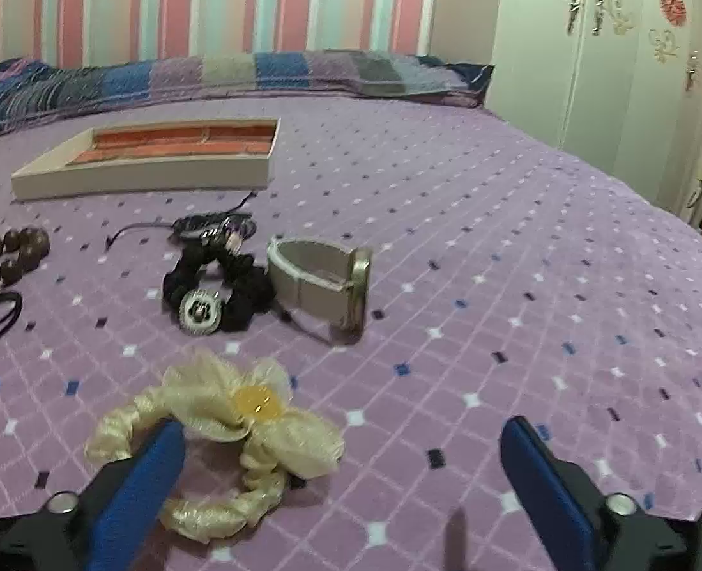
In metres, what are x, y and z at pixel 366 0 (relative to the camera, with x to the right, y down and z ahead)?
(0.083, -1.332, 1.491)

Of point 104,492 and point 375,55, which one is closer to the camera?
point 104,492

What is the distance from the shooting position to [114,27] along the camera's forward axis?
1275 millimetres

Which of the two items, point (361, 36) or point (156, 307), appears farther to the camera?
point (361, 36)

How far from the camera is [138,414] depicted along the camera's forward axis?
0.119 metres

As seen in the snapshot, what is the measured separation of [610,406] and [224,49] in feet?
6.170

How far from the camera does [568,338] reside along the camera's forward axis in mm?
214

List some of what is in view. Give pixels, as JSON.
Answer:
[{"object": "cream scrunchie", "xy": [236, 449]}]

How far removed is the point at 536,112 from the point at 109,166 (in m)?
1.488

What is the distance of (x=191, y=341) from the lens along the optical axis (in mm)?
187

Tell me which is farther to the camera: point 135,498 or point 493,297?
point 493,297

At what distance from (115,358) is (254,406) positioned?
0.094 meters

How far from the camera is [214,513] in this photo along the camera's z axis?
0.104 m

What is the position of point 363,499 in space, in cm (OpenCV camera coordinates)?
(0.5, 7.6, 12.6)

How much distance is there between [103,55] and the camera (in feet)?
4.373

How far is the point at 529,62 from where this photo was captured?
3.971ft

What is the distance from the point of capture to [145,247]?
0.873ft

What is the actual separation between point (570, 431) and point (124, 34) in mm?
2026
